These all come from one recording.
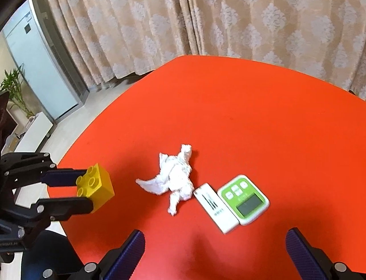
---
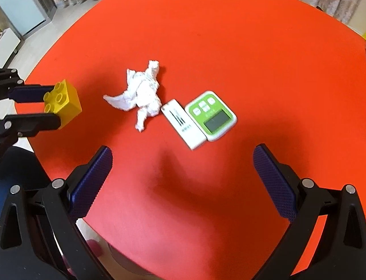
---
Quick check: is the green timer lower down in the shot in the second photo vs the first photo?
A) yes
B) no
B
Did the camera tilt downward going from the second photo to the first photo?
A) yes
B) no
B
